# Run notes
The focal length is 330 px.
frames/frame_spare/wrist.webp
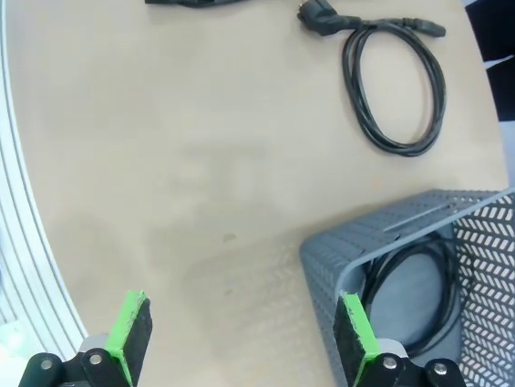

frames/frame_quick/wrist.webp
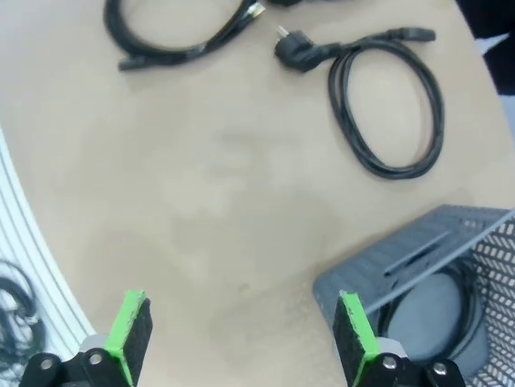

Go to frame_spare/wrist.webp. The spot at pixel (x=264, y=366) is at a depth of 35 cm.
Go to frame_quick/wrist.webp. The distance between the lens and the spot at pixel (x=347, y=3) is 33 cm.
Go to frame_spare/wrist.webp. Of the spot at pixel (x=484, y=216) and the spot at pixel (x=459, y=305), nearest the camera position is the spot at pixel (x=484, y=216).
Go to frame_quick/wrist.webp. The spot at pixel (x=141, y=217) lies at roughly 34 cm from the camera.
